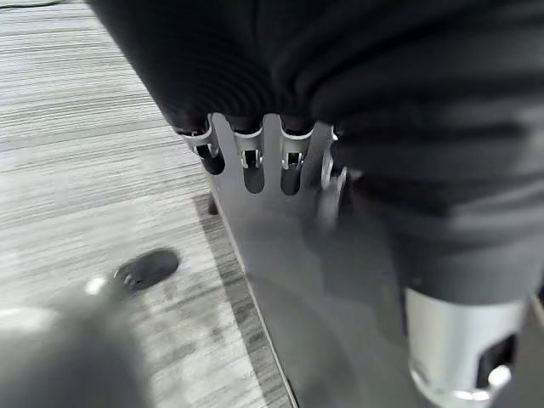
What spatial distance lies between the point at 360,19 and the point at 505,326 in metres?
0.06

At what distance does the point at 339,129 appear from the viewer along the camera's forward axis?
65mm

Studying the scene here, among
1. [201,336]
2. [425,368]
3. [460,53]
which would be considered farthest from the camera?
[201,336]

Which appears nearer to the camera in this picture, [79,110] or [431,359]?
[431,359]

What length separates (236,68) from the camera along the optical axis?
6.1 cm

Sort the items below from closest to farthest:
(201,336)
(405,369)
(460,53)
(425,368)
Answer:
(460,53) < (425,368) < (405,369) < (201,336)

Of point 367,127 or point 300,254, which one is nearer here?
point 367,127

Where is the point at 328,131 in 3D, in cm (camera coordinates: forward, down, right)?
(17.0, -5.6, 3.3)

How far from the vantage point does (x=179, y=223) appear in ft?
2.06

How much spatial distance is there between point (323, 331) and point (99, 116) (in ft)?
2.54

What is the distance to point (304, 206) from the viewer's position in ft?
0.61

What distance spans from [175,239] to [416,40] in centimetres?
62.8

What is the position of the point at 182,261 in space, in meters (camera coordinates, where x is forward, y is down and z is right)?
(0.598, 0.095, -0.210)

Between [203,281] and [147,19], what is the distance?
1.939 feet

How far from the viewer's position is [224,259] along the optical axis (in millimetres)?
619

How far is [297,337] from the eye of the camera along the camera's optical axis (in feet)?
0.53

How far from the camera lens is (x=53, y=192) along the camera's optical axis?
1.964ft

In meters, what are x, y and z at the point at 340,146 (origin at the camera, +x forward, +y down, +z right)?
(0.065, -0.018, 0.016)

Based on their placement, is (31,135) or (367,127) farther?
(31,135)

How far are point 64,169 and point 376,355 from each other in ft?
2.44

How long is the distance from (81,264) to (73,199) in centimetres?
15.3

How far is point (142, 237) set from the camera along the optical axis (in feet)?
1.99

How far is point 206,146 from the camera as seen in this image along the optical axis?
13.9cm
